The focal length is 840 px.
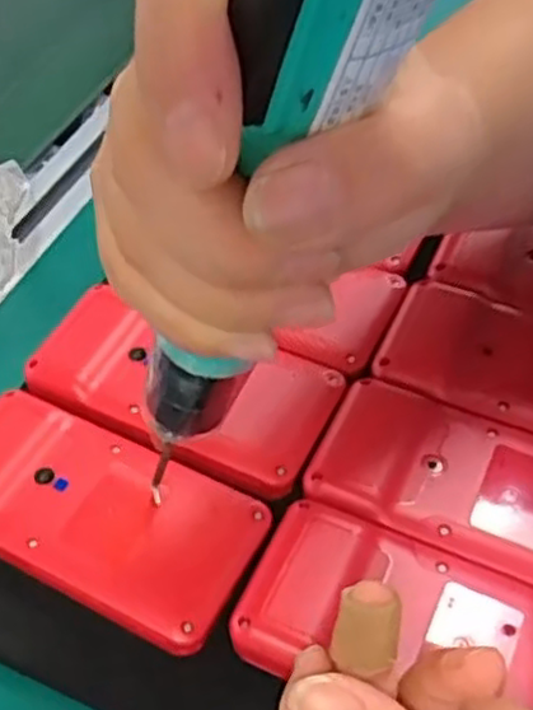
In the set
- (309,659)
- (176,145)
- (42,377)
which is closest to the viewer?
(176,145)

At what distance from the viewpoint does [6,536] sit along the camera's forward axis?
28.2 cm

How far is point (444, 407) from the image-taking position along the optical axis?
0.333m

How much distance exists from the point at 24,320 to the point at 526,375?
0.215 m

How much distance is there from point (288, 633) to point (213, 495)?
0.058 metres

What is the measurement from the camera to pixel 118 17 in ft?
2.128

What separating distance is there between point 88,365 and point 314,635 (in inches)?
5.55

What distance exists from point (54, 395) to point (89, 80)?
342mm

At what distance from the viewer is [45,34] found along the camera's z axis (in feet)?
1.991

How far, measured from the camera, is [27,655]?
274 millimetres

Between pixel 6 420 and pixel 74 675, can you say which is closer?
pixel 74 675

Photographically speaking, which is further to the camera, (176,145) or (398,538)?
(398,538)

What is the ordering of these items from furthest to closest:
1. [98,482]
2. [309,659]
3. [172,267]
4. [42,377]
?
1. [42,377]
2. [98,482]
3. [309,659]
4. [172,267]

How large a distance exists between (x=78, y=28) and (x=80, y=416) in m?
0.402

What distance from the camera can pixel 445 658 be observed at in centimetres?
20.5

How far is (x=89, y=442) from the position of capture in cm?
31.2

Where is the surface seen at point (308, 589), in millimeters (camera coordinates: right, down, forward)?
(13, 78, 275)

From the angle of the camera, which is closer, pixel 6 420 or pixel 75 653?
pixel 75 653

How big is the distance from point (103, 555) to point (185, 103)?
184 millimetres

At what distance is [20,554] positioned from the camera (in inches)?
11.04

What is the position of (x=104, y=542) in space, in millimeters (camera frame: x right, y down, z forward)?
(-57, 66, 284)

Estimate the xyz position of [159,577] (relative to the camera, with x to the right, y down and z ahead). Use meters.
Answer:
(-0.037, 0.076, 0.279)

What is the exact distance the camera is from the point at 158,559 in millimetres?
283
